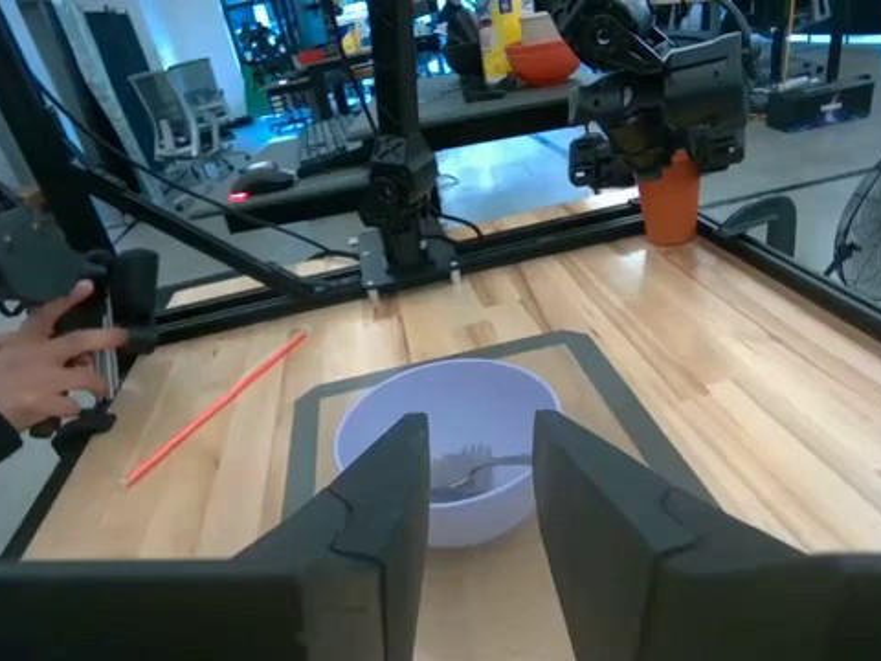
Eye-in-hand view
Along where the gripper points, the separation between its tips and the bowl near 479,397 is 30.7 cm.
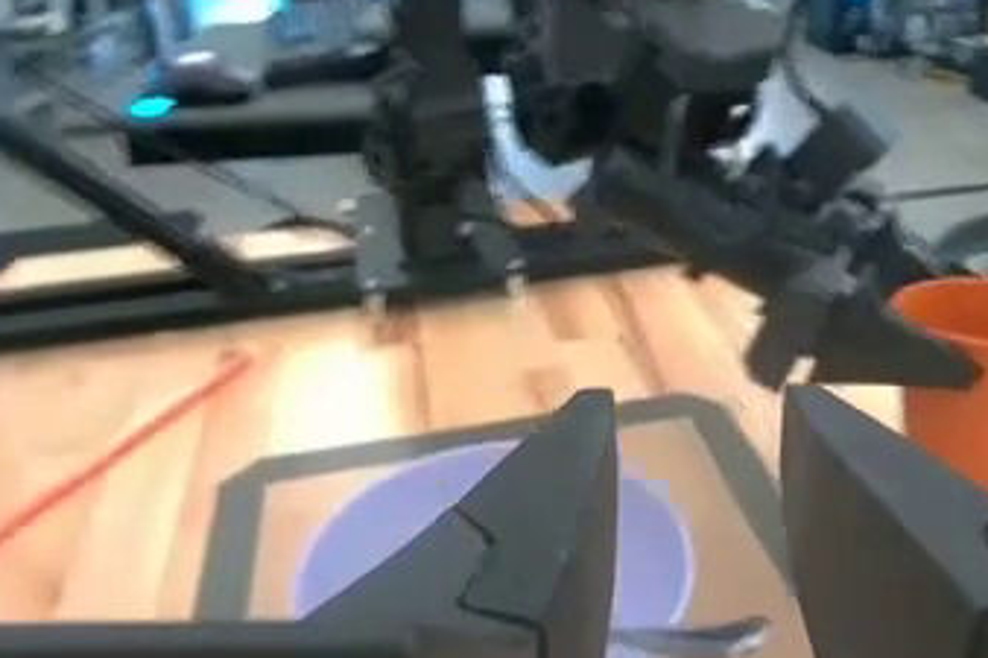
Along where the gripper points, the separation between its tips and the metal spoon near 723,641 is 13.3 cm.
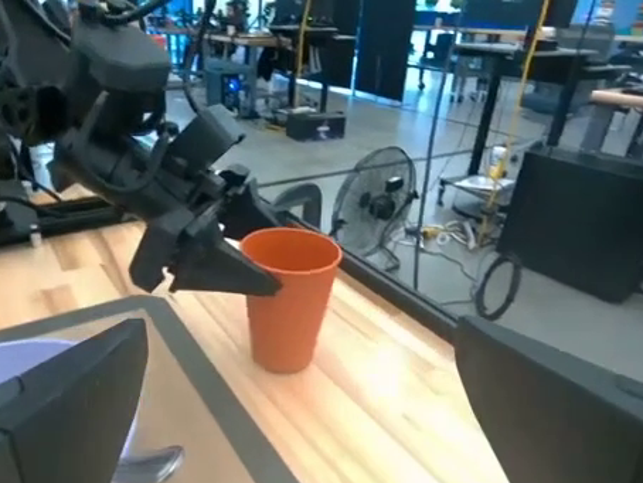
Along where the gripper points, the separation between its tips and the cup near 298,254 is 28.9 cm.
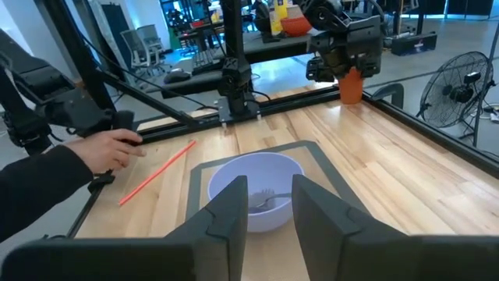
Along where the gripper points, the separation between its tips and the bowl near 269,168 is 30.7 cm.
